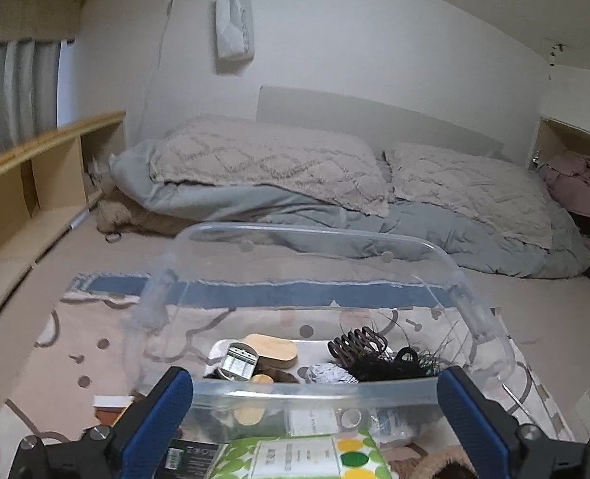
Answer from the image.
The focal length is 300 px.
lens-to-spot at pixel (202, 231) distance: 38.6 cm
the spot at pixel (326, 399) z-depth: 18.7 cm
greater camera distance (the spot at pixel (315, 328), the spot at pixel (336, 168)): the spot at pixel (336, 168)
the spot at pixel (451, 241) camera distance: 79.8 cm
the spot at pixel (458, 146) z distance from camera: 116.0 cm
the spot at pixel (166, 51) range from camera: 91.3 cm
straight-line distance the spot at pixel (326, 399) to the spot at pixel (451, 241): 76.2 cm
